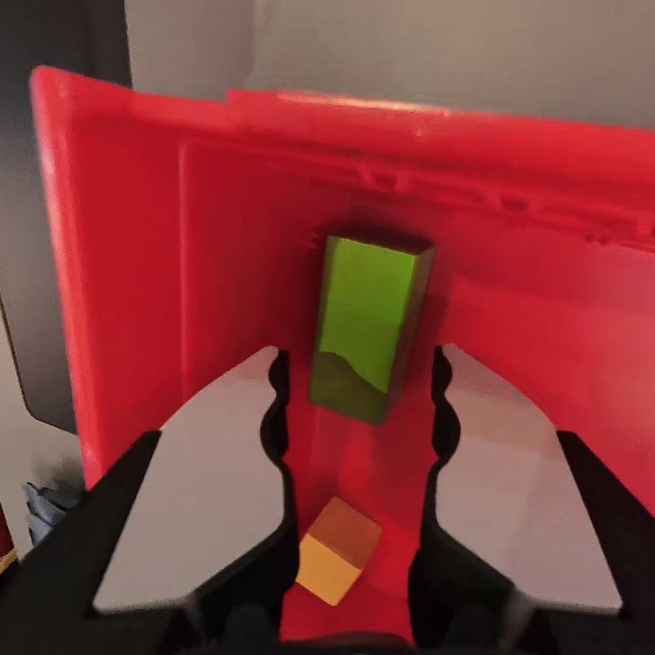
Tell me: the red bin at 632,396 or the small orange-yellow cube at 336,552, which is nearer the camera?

the red bin

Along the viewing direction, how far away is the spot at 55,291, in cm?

Depth: 25.8 centimetres.

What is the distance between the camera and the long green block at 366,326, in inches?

Roughly 5.5 inches from the viewpoint.

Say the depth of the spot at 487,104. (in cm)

Its depth is about 14.2 centimetres.

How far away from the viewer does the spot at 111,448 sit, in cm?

It's about 10.5 centimetres away.

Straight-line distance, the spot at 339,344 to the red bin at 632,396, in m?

It's about 0.101 metres.

